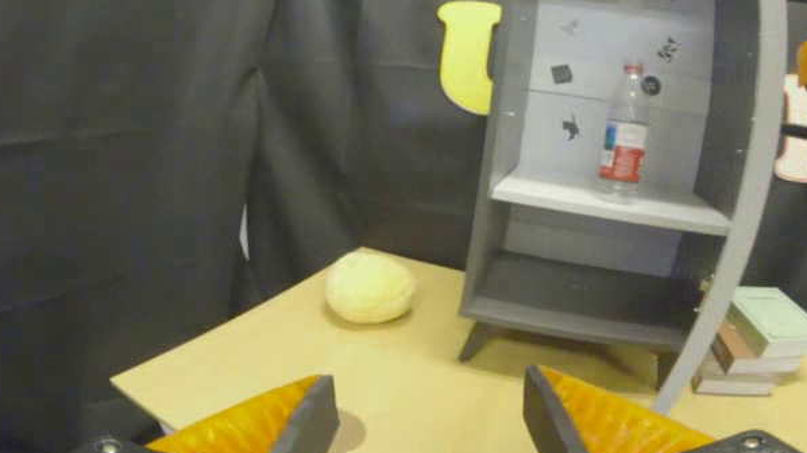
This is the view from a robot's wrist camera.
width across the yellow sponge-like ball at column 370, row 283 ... 0.167m.
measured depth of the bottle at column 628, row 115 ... 0.586m.
